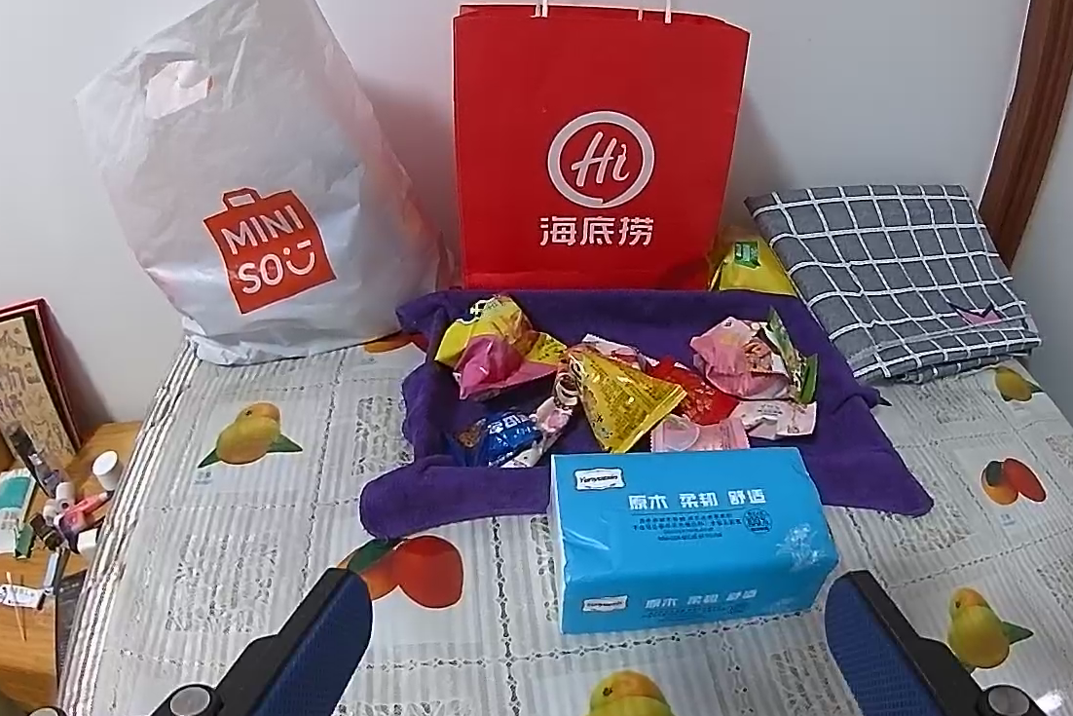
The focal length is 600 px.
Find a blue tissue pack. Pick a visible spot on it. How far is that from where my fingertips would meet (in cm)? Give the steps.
Where the fingertips would meet: pixel (597, 567), depth ≈ 13.1 cm
Blue tissue pack: pixel (692, 539), depth ≈ 30.6 cm
Ahead = object depth − fingertip depth = 30.6 − 13.1 = 17.5 cm
Right of the fingertips ≈ 4.9 cm
Down from the fingertips ≈ 3.2 cm
Total distance = √(ahead² + right² + down²) = √(17.5² + 4.9² + 3.2²) = 18.5 cm
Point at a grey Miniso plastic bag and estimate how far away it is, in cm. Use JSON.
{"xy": [259, 203], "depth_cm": 36.9}
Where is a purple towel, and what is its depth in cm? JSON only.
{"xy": [863, 456], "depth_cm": 39.1}
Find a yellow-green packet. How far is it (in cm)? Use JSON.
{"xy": [746, 266], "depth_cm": 55.4}
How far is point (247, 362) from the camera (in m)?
0.47
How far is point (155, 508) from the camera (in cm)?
34.6
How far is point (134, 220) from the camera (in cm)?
35.4
